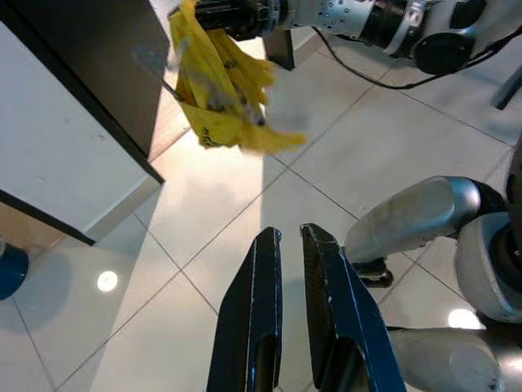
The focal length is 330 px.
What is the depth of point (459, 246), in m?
0.405
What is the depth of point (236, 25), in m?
0.375
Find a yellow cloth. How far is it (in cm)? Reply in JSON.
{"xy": [222, 82], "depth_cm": 39.8}
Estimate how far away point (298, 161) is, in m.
1.174
